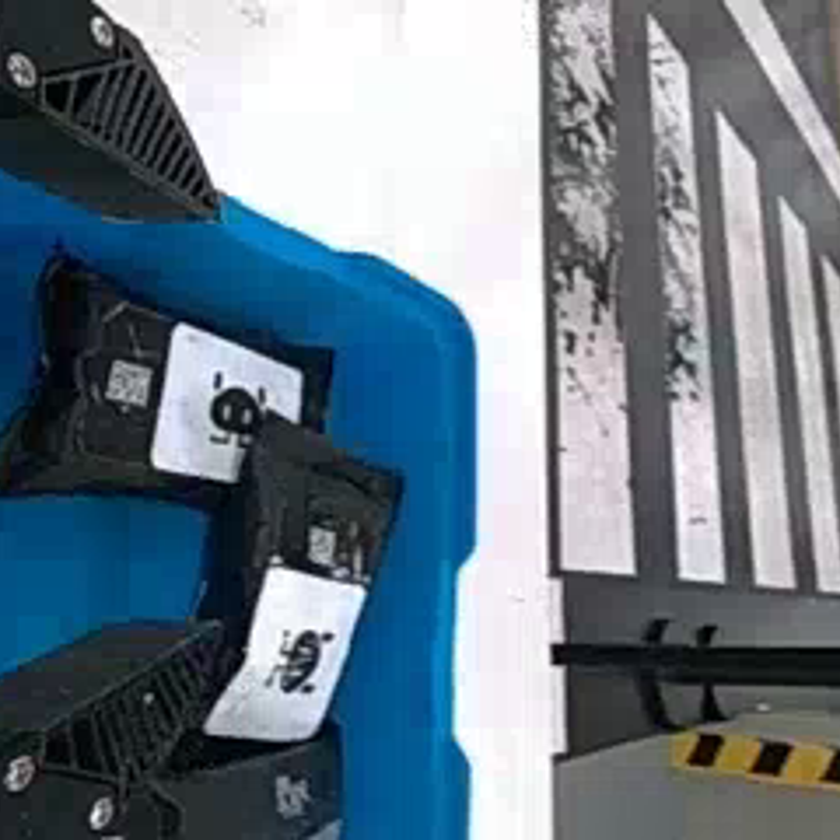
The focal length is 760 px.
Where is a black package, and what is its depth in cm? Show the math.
Pixel: (302, 530)
Endpoints: (228, 736), (331, 442)
Apparent size = √((331 - 228)² + (736 - 442)²) = 312 px
True size ≈ 11.8 cm
Depth = focal length · true size / apparent size = 760 · 11.8 / 312 = 28.7 cm
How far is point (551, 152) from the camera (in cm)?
223.0
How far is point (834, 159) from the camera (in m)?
5.811
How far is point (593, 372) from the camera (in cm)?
224.4
